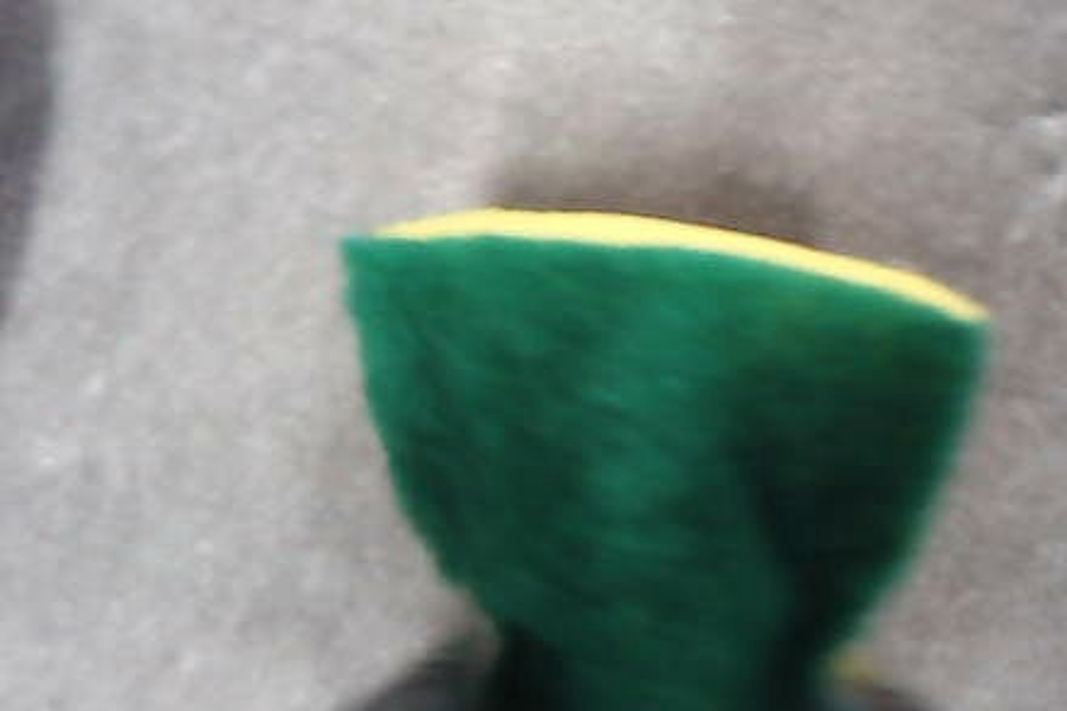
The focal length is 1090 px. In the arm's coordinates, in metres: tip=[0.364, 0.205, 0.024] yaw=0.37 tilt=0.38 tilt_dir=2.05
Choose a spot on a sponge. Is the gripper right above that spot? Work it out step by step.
Sponge: pixel (672, 435)
Spot straight below the gripper: (640, 650)
Error right in the image ≈ 0.004 m
Error up in the image ≈ 0.026 m
Image right, in the arm's axes = (cos(yaw), sin(yaw)) = (cos(0.37), sin(0.37)) = (0.932, 0.362)
Image up, in the arm's axes = (-sin(yaw), cos(yaw)) = (-0.362, 0.932)
Move = error right * image right + error up * image up = 0.004 * (0.932, 0.362) + 0.026 * (-0.362, 0.932) = (-0.006, 0.026) m
New position = tip + move = (0.364, 0.205) + (-0.006, 0.026) = (0.358, 0.231) m
Length of the move = sqrt((-0.006)^2 + 0.026^2) = 0.027 m
Lined up (within 0.02 m)? 0.027 >= 0.02, so no
